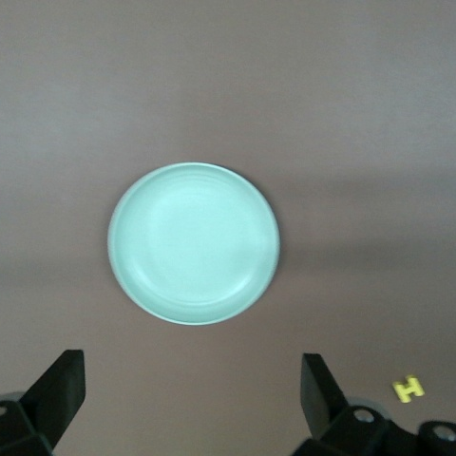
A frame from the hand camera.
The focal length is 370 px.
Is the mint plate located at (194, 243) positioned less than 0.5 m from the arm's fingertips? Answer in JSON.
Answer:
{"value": true}
